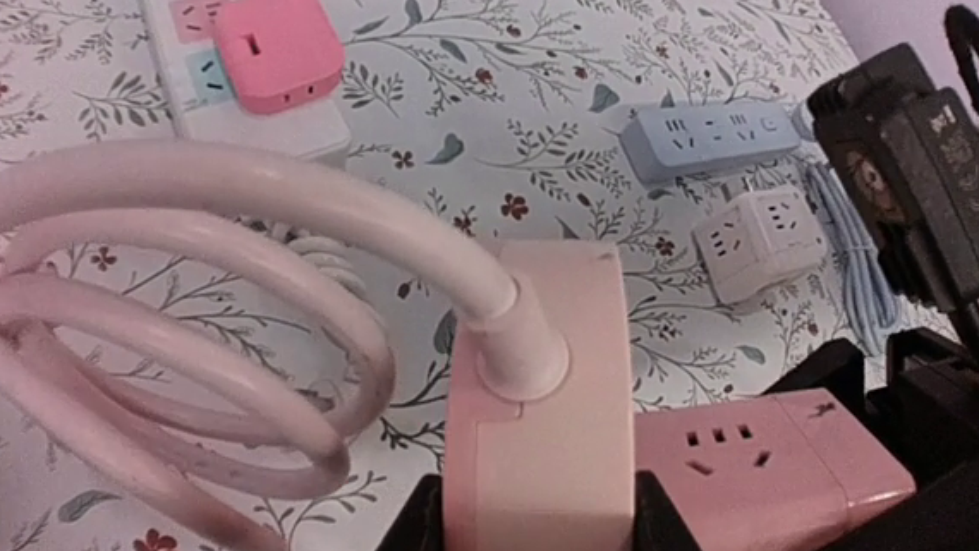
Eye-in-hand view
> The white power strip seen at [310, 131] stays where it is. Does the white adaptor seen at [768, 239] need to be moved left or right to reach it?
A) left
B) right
A)
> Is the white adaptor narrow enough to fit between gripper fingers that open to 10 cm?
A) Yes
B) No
A)
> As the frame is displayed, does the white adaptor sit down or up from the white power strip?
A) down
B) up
A)
